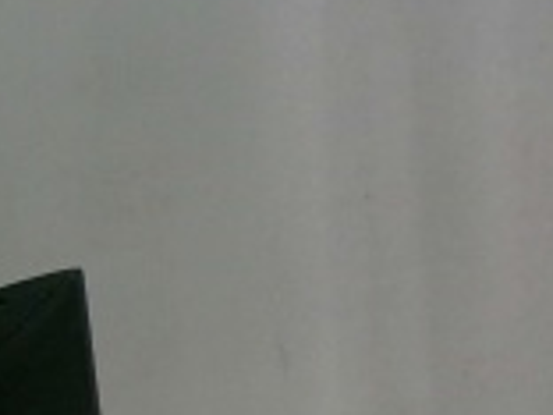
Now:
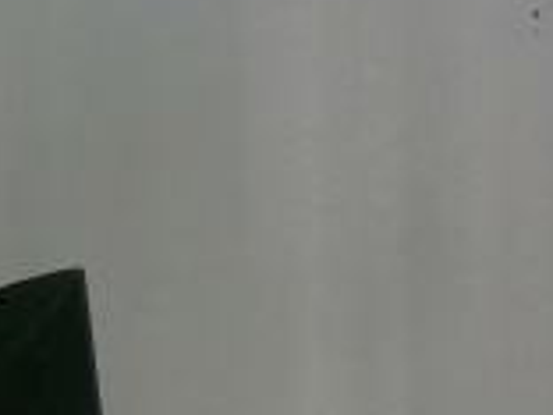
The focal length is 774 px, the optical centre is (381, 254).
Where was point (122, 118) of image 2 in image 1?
[71, 53]
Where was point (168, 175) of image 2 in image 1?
[120, 109]
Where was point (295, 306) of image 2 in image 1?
[254, 236]
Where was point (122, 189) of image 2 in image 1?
[74, 125]
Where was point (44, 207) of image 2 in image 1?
out of view
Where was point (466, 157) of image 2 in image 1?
[421, 78]
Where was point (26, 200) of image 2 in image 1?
out of view
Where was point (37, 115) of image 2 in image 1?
out of view
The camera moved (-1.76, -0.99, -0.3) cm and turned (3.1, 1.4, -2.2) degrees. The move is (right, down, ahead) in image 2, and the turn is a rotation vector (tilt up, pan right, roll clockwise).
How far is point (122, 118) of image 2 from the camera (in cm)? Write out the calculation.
Match in image 1: (71, 53)
Lens distortion: small
With the camera's turn undone = (71, 53) rotated by (-3.1, -1.4, 2.2) degrees = (60, 83)
Shift in x = 60 - 122 = -62 px
Pixels from centre = 60 - 381 = -321 px
Depth = (focal length * move right - pixels from centre * move ahead) / shift = (774 * (-1.76) - (-321) * (-0.3)) / (-62) = (-1362.24 - 96.3) / (-62) = -1458.54 / (-62) = 23.5 cm
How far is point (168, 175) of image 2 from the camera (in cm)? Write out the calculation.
Match in image 1: (120, 109)
Lens distortion: small
With the camera's turn undone = (120, 109) rotated by (-3.1, -1.4, 2.2) degrees = (106, 141)
Shift in x = 106 - 168 = -62 px
Pixels from centre = 106 - 381 = -275 px
Depth = (focal length * move right - pixels from centre * move ahead) / shift = (774 * (-1.76) - (-275) * (-0.3)) / (-62) = (-1362.24 - 82.5) / (-62) = -1444.74 / (-62) = 23.3 cm
